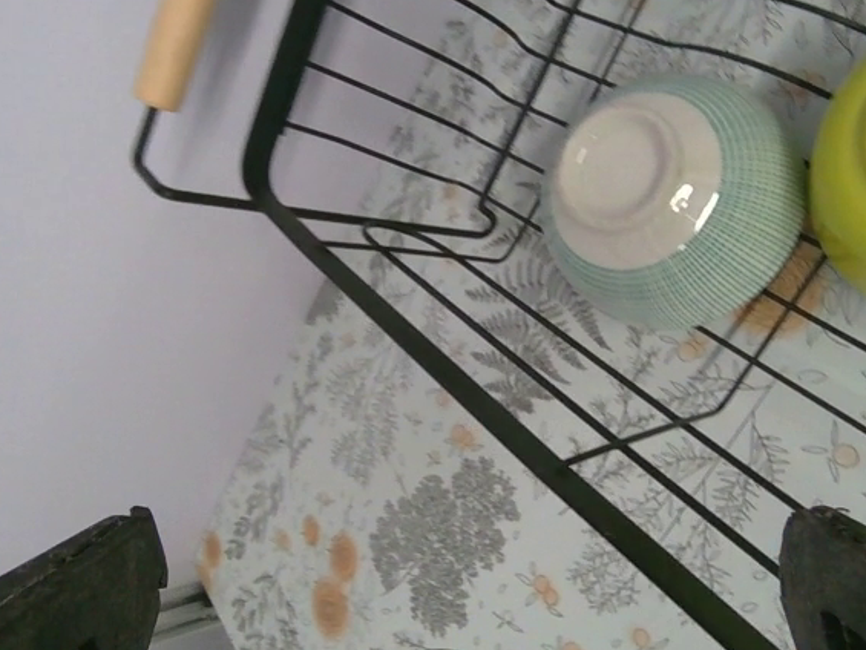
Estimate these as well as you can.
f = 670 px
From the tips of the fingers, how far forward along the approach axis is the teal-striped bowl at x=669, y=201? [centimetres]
Close to 16.5 centimetres.

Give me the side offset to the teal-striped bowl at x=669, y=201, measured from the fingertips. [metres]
Roughly 0.074 metres to the right for the teal-striped bowl at x=669, y=201.

